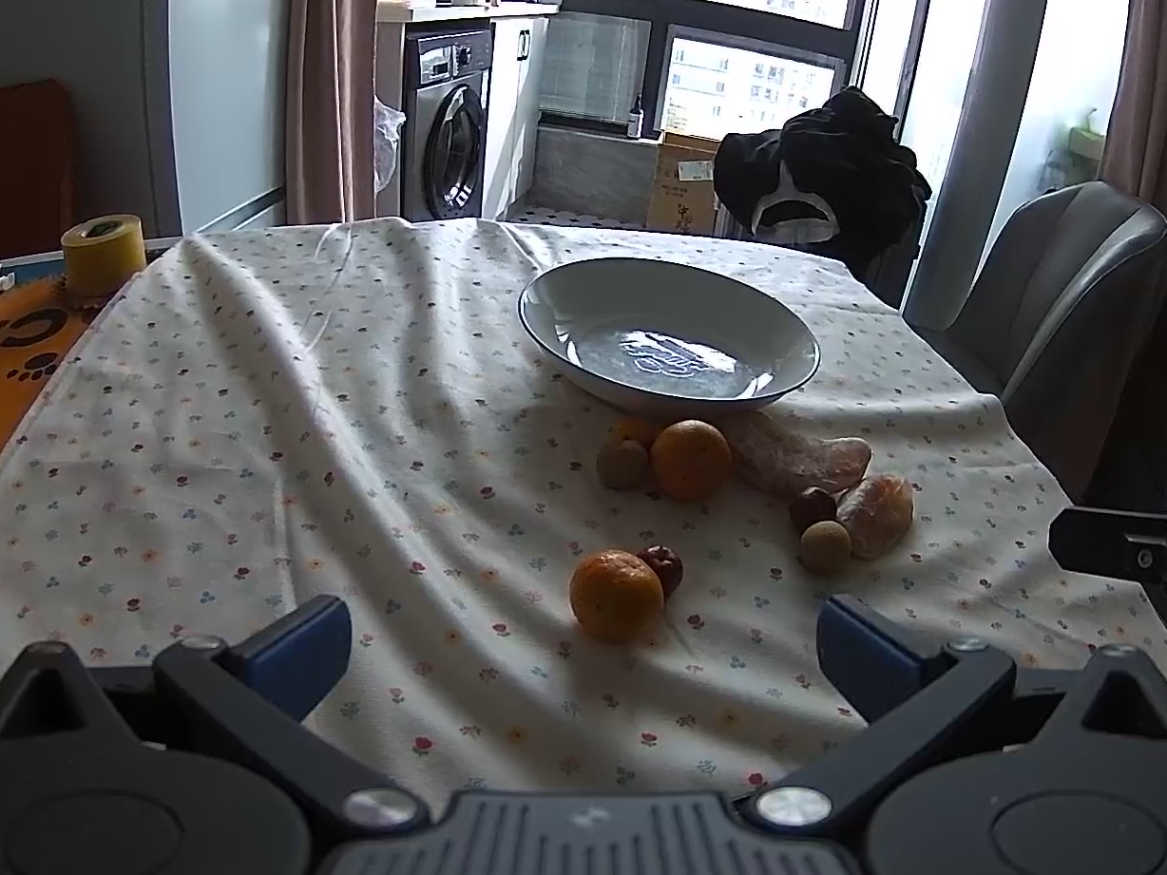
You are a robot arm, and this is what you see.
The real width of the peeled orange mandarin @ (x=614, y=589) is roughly 3.8 cm.
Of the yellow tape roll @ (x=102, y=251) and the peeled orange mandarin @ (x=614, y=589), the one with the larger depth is the yellow tape roll.
